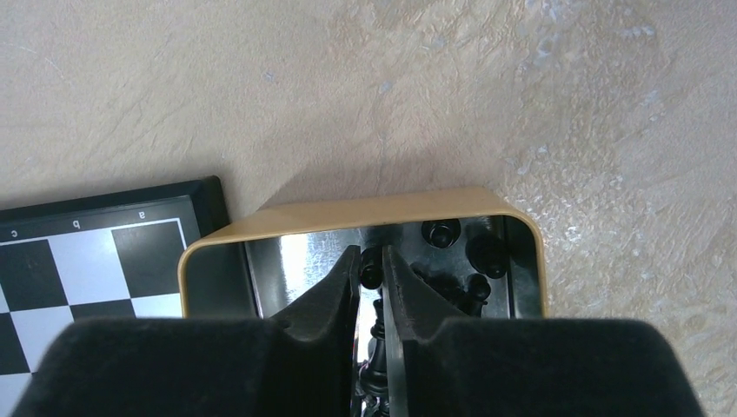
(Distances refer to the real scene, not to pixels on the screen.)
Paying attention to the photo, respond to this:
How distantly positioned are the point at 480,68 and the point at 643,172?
7.6cm

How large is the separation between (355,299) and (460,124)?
0.087m

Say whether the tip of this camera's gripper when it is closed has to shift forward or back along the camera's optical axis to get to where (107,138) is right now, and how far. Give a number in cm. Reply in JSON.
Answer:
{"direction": "forward", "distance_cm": 1.9}

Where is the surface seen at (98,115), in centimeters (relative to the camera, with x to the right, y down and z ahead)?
(-12.4, -4.5, 16.7)

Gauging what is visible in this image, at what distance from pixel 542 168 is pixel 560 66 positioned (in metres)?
0.039

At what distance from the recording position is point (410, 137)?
0.154 m

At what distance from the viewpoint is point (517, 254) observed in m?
0.145

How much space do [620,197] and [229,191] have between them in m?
0.163

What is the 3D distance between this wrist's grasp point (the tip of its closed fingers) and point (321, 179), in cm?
3.9

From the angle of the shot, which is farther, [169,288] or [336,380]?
[169,288]

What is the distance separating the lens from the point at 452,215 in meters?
0.111

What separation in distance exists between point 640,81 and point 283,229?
0.463ft

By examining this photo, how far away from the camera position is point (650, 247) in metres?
0.151

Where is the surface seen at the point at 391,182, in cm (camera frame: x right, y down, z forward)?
(0.7, -1.4, 15.8)

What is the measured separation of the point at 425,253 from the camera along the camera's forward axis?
159mm

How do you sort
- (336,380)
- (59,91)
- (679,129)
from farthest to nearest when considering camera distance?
(59,91)
(679,129)
(336,380)

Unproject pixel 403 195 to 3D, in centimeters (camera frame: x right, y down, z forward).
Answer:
(1.1, -0.8, 15.1)

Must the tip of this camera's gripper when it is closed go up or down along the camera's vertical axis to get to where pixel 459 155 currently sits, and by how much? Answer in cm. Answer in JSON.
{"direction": "up", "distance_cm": 3.9}

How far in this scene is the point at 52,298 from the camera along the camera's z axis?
16.9 centimetres

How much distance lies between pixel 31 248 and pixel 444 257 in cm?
18.1

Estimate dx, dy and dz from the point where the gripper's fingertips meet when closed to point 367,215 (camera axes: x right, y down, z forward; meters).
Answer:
(-0.001, -0.015, -0.025)

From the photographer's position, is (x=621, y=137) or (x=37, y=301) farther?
(x=37, y=301)

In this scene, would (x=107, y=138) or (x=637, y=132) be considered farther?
(x=107, y=138)

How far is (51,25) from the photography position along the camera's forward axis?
16.2 centimetres

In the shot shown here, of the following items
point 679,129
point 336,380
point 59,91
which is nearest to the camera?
point 336,380

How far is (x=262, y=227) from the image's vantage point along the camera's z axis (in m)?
0.126

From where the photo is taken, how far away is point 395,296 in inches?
3.64
